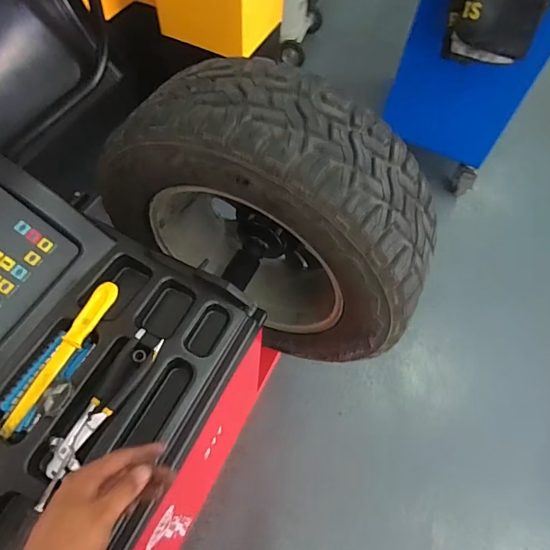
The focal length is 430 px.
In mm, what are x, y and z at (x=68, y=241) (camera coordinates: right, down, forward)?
(-353, -58, 728)

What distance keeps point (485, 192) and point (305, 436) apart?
1.318 metres

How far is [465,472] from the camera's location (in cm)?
143.0

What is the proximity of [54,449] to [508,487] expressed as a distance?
1.437m

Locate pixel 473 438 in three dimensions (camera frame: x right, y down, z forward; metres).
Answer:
(0.692, 0.569, 1.483)

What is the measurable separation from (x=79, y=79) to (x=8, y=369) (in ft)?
3.094

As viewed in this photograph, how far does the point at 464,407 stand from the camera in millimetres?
1536

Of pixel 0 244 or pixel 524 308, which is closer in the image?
pixel 0 244

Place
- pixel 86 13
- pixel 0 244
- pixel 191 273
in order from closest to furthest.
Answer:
pixel 0 244
pixel 191 273
pixel 86 13

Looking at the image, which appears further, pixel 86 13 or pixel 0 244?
pixel 86 13

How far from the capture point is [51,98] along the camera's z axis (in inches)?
47.32

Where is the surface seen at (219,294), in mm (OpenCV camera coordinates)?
(-102, 36, 783)

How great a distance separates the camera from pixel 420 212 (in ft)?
2.556

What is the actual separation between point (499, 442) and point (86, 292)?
1.446 meters

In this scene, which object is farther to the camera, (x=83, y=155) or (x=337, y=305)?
(x=83, y=155)

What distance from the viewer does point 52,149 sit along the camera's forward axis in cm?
118.2

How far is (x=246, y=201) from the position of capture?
749 mm

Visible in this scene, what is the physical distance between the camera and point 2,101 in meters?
1.100

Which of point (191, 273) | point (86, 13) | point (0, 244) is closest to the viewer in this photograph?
point (0, 244)

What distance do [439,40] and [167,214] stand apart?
1.053 metres

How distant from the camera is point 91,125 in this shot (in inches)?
49.77

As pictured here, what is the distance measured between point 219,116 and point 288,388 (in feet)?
3.158

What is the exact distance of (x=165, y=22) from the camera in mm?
1356
